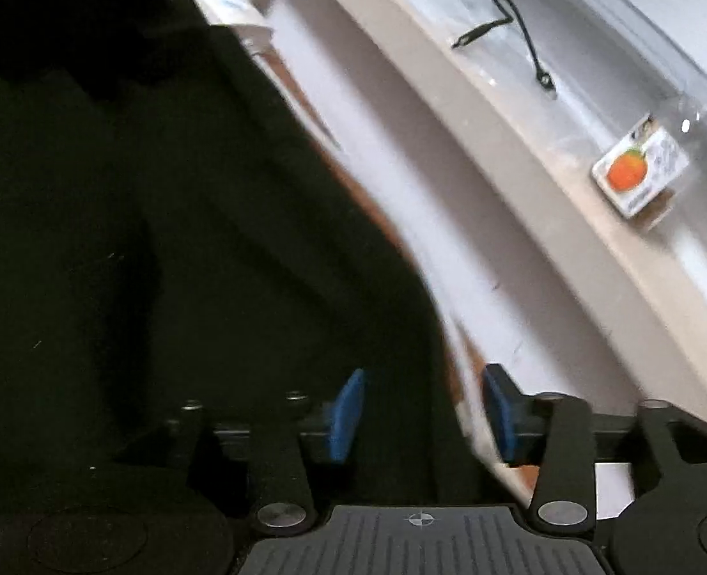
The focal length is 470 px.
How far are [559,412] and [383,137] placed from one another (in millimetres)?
266

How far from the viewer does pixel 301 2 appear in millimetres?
351

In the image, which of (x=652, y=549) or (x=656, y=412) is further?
(x=656, y=412)

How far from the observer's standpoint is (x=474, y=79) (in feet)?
0.739

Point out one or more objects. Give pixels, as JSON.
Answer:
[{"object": "black garment", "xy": [126, 218]}]

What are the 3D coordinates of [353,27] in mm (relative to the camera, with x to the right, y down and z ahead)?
(-5, -194, 320)

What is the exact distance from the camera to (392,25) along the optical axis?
0.817ft

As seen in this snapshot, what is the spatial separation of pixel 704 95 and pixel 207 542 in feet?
0.919

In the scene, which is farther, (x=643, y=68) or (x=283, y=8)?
(x=283, y=8)

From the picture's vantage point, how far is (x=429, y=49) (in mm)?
236

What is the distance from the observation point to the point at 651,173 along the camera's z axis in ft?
0.704

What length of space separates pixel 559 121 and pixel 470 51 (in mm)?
70

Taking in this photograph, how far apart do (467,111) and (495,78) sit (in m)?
0.042

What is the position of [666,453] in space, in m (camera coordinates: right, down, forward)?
(0.050, 0.029, 0.063)

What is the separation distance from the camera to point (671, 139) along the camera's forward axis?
20.4 centimetres

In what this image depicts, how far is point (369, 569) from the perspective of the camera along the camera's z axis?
0.158ft

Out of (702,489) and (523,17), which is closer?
(702,489)

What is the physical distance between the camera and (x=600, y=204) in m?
0.220
